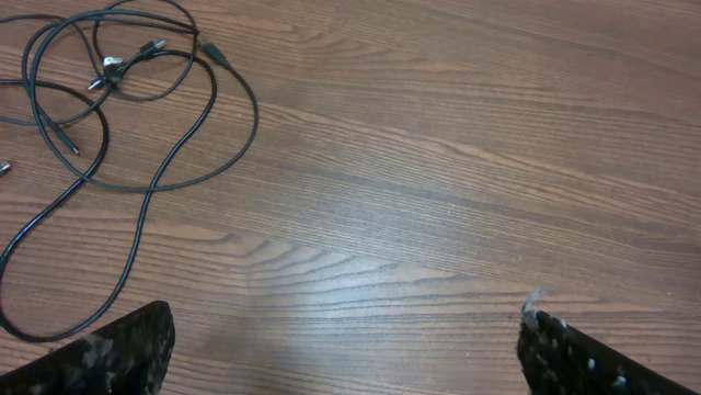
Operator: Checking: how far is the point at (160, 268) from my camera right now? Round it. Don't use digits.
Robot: Thirty-five centimetres
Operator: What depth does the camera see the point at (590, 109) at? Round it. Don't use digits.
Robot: Fifty centimetres
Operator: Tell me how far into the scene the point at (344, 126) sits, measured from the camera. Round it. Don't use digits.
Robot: Forty-three centimetres
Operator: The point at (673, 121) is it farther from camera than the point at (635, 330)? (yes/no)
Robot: Yes
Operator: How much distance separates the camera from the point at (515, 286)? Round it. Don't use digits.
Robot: Forty centimetres
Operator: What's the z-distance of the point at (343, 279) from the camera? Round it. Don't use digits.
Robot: Thirty-eight centimetres
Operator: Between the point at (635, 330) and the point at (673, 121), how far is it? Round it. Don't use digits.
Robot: Thirty-two centimetres
